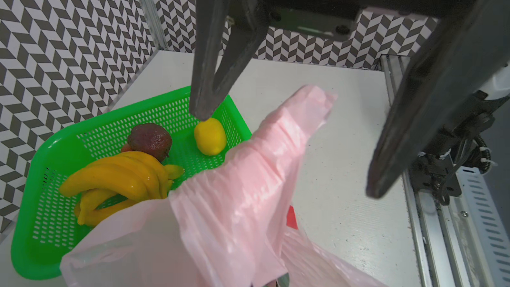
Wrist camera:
**For the green basket at (48,231) to come in line with the fixed gripper, does it have to move right?
1: Yes
2: No**
1: Yes

**Toward which side of the frame must the dark brown round fruit at (149,138) be moved to get to the green basket at (48,231)? Select left or right.
1: left
2: right**
1: left

**Toward which side of the frame must the green basket at (48,231) be moved to get to the lemon at (209,133)? Select left or right.
1: right
2: left**
1: right

**Which way, up or down in the image, would the green basket at (48,231) have to slide to end up at the dark brown round fruit at (149,138)?
1: up
2: down**
1: up

**Tell me whether the lemon at (209,133) needs to go down or up in the image to reach the green basket at (48,231).
1: up
2: down**
2: down

